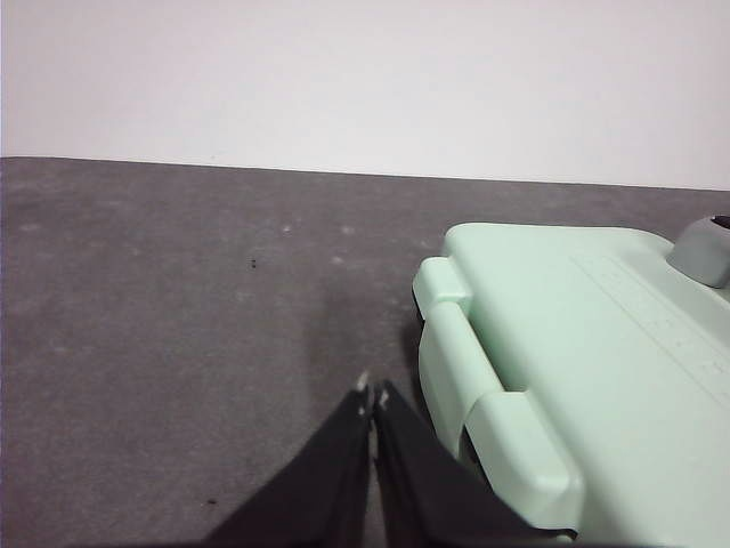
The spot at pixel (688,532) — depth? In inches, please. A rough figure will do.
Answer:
It's about 6 in away.
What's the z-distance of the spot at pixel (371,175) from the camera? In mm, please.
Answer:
The spot at pixel (371,175) sits about 720 mm away.
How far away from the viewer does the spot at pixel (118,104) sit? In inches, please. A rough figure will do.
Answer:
Roughly 25 in.
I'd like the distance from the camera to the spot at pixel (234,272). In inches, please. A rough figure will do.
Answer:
I'd say 17 in.
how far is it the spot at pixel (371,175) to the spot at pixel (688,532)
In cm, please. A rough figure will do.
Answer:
About 61 cm, straight-line.
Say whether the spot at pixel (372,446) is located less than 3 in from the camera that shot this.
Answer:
No
